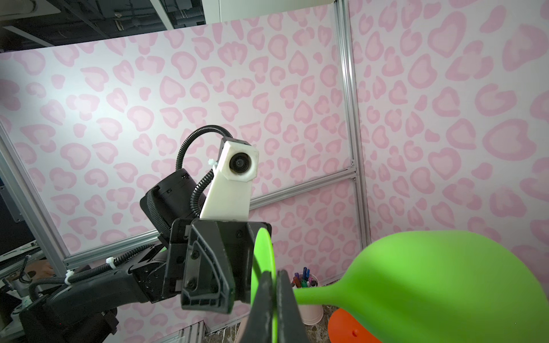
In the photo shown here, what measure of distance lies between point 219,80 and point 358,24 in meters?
0.477

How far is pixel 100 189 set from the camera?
0.594m

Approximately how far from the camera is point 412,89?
20.01 inches

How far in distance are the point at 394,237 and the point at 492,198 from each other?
1.513ft

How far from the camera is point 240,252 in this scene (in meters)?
0.193

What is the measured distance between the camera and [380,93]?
0.604 meters

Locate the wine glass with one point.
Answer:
(430, 282)

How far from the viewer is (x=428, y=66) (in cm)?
45.9

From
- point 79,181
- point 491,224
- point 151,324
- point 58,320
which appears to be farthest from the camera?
point 151,324

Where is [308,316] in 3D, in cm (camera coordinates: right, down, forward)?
(11.6, 44.8, 63.7)

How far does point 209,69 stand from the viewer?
1.987 ft

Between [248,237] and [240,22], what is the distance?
0.654m

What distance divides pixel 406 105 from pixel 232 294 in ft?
2.049

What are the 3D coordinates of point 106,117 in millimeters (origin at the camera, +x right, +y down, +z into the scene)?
(-491, -152, 566)

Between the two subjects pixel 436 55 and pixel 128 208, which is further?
pixel 128 208

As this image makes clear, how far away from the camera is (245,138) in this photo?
669mm

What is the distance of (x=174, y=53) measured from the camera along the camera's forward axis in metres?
0.574
